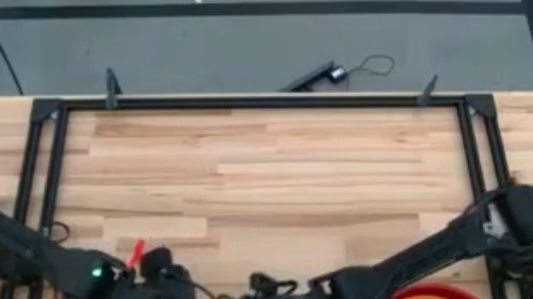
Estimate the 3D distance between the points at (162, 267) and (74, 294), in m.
0.191
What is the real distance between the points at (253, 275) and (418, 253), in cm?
28.6
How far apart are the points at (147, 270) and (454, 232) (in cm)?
49.8
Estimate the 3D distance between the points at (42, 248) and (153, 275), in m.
0.232
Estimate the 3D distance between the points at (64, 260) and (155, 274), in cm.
20.4
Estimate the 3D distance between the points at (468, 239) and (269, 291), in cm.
34.0
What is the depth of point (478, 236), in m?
0.669
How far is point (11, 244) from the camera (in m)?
0.698
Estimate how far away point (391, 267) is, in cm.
73.4
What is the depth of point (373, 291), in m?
0.740
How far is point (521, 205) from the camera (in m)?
0.686
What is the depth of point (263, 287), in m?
0.879
